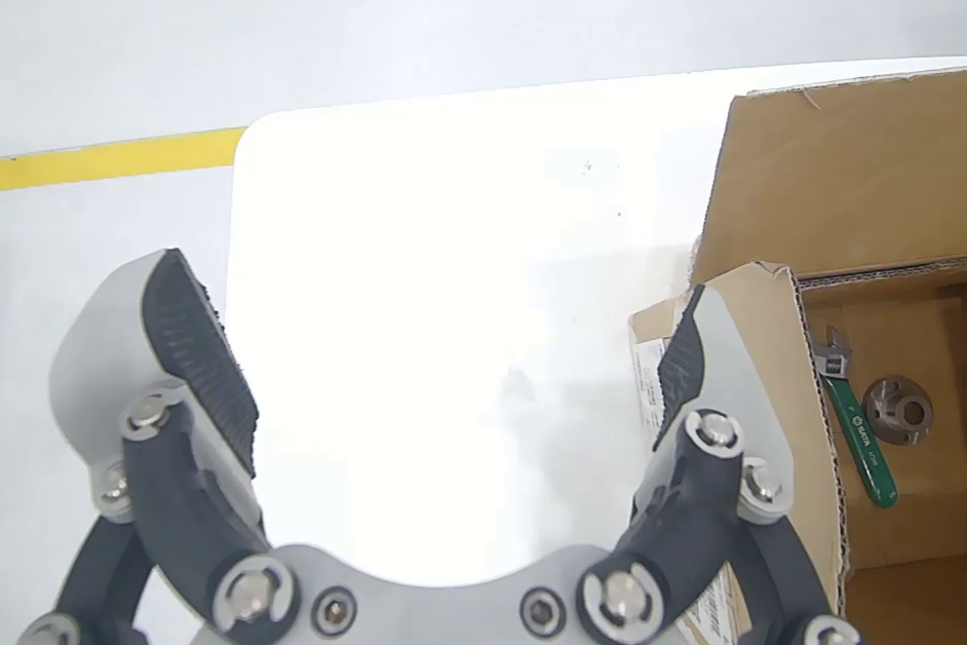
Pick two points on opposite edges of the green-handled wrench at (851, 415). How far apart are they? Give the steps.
Real span ≈ 13.7 cm
Opposite edges: (828, 344), (882, 507)
Span in the image = sqrt((882 - 828)^2 + (507 - 344)^2) = 172 px
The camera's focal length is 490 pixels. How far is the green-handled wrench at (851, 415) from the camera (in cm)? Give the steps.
Distance = focal length * real span / span in the image = 490 * 13.7 / 172 = 39.0 cm
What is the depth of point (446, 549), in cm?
42.4
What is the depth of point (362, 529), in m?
0.435
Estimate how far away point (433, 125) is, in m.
0.502
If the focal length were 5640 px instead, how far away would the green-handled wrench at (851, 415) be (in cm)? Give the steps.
Distance = focal length * real span / span in the image = 5640 * 13.7 / 172 = 449.2 cm
